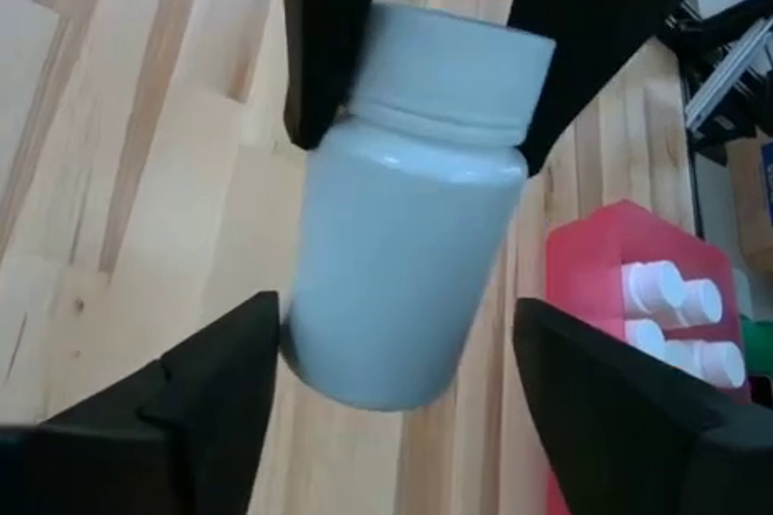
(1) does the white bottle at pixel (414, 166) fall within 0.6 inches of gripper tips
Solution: no
